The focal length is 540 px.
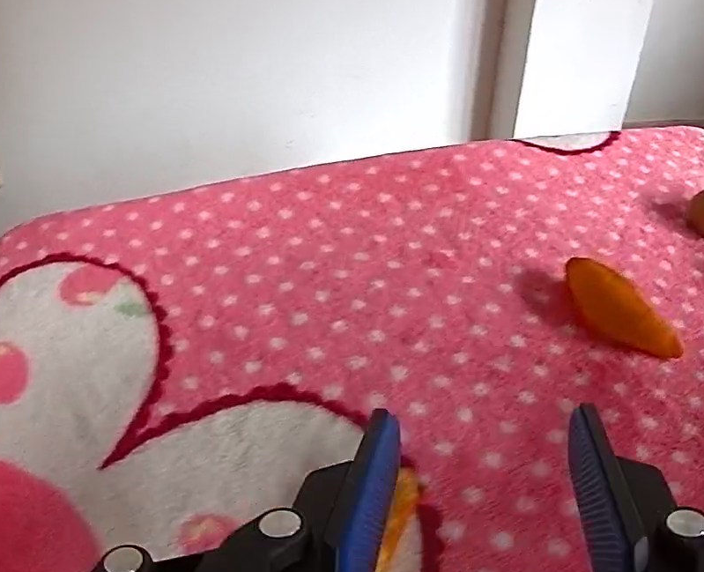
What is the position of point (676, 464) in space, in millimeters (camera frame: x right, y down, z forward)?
(125, 73, 178)

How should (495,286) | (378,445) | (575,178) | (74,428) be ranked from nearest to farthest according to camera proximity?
1. (378,445)
2. (74,428)
3. (495,286)
4. (575,178)

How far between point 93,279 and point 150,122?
72.7cm

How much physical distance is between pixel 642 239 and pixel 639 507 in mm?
248

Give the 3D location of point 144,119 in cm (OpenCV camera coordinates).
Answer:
(-37.8, -28.4, 88.2)

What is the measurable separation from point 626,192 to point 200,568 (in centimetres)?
32.8

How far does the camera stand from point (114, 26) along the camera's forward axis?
755 mm

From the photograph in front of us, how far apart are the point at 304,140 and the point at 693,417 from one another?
902mm

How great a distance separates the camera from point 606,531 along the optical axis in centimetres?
7.5

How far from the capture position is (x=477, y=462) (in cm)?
19.0

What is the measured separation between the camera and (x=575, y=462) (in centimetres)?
10.1

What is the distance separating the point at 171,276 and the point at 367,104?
79.8cm

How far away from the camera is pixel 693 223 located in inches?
11.27

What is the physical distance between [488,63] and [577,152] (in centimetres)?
73.5

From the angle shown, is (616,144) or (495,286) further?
(616,144)

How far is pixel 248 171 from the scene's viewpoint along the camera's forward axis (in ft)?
3.308

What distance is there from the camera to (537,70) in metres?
0.885

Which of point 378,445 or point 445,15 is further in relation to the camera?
point 445,15

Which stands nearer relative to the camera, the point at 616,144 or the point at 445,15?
the point at 616,144

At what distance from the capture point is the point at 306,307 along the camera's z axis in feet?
0.827

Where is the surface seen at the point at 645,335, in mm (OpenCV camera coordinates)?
(129, 23, 215)

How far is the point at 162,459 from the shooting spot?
19.5 centimetres

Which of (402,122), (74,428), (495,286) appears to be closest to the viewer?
(74,428)
